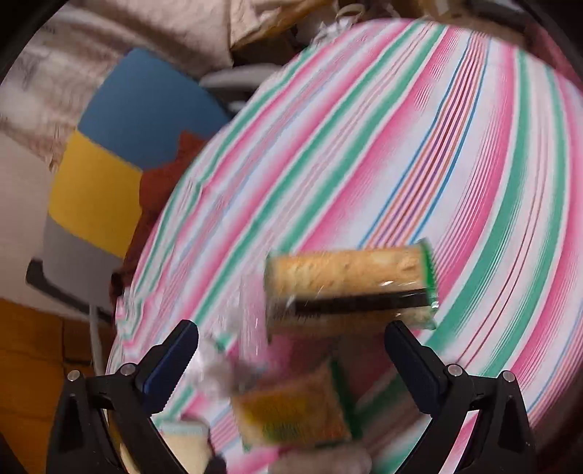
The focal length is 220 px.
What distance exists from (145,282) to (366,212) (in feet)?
1.126

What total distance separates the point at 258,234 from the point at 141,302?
0.823 feet

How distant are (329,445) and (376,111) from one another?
0.273 meters

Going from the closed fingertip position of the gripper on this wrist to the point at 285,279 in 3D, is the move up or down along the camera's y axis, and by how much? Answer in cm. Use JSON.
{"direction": "up", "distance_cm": 2.3}

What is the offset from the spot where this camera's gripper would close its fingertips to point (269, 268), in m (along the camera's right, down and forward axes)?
(-0.014, -0.028, 0.010)

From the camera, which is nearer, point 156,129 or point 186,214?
point 186,214

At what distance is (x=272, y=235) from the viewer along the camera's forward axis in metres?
0.197

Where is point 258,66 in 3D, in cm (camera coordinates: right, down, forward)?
(-7.3, -43.2, 37.5)

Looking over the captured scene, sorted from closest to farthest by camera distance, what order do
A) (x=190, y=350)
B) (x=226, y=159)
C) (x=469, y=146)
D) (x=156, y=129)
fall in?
(x=190, y=350) < (x=469, y=146) < (x=226, y=159) < (x=156, y=129)

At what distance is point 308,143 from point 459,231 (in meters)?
0.161

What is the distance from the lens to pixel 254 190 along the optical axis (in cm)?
22.5

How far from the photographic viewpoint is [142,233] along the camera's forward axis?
2.119 ft

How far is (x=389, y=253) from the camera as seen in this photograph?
118 mm

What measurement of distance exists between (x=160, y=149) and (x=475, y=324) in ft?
2.892

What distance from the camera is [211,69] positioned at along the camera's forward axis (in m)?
0.573

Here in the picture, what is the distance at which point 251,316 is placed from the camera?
0.610ft

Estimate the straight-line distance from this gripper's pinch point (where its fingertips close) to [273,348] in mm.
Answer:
54

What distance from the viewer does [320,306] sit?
0.120 m

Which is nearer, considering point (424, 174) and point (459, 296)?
point (459, 296)

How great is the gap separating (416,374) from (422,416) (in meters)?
0.065

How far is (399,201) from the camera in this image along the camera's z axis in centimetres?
14.4

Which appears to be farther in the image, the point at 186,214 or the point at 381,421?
the point at 186,214

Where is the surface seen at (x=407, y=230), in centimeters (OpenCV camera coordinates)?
(7.8, -1.6, 13.6)

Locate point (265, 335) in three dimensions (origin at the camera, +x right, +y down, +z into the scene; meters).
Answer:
(-0.020, 0.064, 0.173)

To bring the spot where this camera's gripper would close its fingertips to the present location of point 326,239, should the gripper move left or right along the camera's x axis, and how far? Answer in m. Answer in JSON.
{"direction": "right", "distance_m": 0.026}

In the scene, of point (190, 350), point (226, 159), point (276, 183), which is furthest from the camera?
point (226, 159)

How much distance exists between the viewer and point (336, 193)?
0.173 metres
